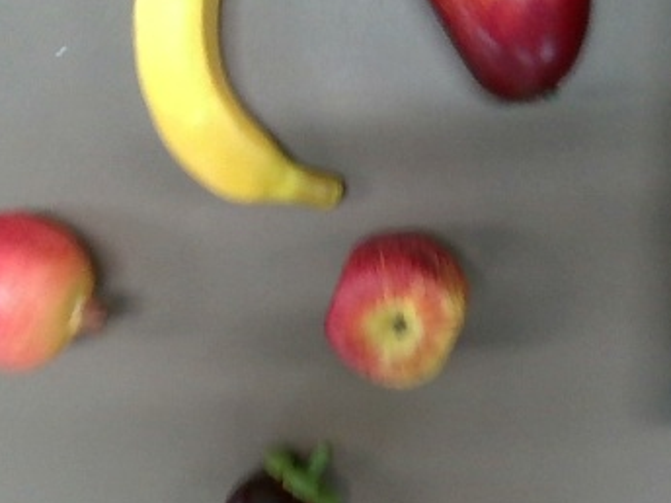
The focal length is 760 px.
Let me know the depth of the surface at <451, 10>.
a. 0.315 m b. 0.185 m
a
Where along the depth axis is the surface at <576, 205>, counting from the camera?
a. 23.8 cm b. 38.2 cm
b
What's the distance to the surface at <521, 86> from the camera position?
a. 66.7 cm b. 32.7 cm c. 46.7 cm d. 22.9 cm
b
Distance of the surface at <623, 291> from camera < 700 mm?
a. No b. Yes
b
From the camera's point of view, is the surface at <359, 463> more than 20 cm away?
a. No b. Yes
b
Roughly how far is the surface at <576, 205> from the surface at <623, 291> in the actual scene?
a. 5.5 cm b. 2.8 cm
a
